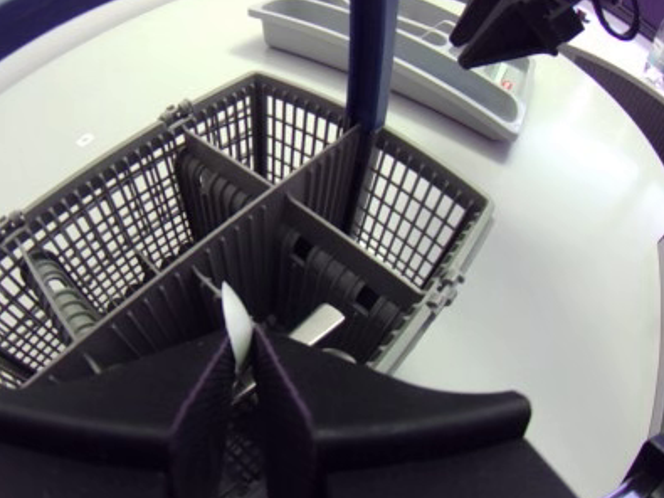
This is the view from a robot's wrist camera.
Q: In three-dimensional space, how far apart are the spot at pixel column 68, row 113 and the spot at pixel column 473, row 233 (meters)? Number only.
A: 0.438
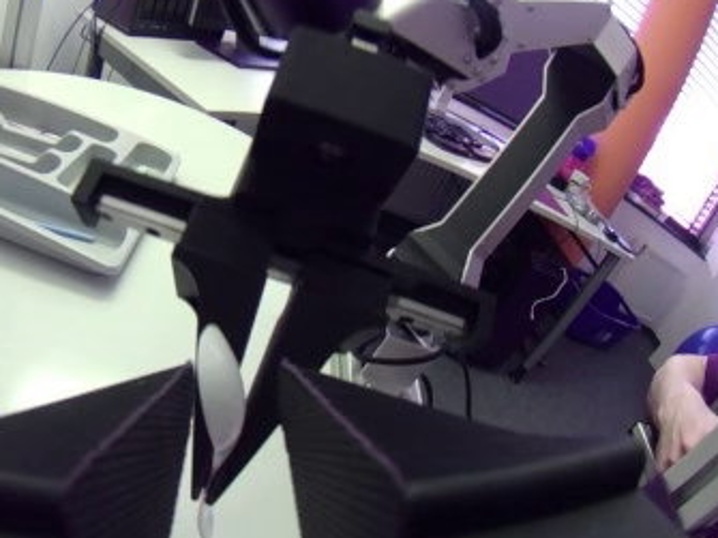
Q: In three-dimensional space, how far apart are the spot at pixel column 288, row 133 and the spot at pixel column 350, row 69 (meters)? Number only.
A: 0.025
